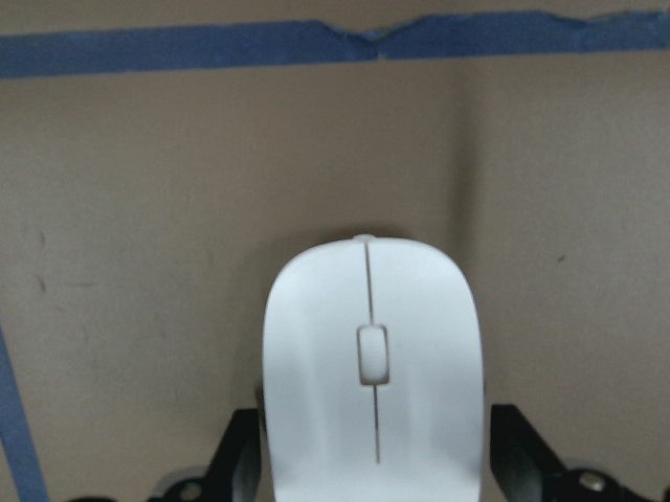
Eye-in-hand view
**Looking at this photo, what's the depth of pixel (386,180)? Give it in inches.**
5.1 in

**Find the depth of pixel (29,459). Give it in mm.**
158 mm

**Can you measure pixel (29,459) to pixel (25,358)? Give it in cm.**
3.8 cm

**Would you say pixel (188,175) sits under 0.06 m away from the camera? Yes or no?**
No

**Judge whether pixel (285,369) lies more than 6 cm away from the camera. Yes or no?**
Yes

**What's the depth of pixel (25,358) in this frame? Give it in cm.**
14.6 cm

